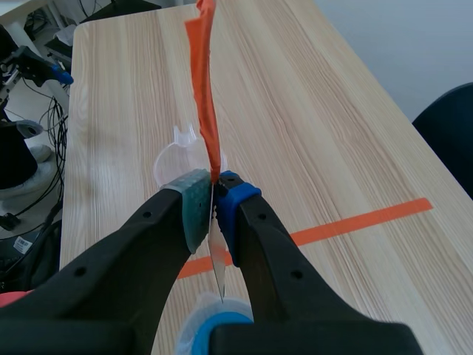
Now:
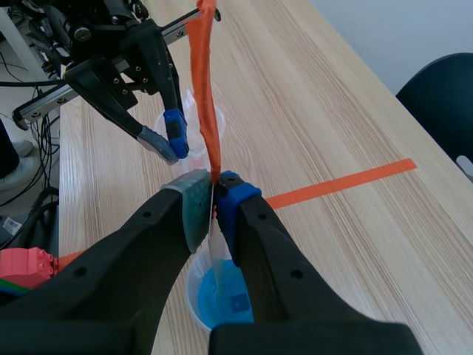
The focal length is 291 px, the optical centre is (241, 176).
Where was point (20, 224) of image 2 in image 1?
[30, 243]
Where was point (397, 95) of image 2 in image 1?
[414, 123]
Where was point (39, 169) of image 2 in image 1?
[56, 175]
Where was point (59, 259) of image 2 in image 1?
hidden
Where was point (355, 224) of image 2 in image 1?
[362, 272]
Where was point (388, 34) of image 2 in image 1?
[409, 45]
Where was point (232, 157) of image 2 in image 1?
hidden
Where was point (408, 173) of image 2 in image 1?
[422, 214]
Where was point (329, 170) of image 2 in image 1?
[337, 209]
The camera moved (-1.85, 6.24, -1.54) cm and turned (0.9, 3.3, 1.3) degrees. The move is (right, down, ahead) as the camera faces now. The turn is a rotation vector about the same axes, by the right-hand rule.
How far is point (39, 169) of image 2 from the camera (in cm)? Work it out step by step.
Match in image 1: (56, 175)
Lens distortion: small
With the camera's turn undone = (56, 175) rotated by (-0.9, -3.3, -1.3) degrees = (32, 184)
Parallax in y = 184 - 169 = 15 px
Pixels from centre = 184 - 176 = 8 px
Depth = (focal length * move down - pixels from centre * move ahead) / parallax = (291 * 6.24 - 8 * (-1.54)) / 15 = (1815.84 - (-12.32)) / 15 = 1828.16 / 15 = 121.9 cm
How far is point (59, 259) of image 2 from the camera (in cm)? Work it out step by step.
Match in image 1: hidden, so can't triangulate
Depth by eye ~ 38.0 cm
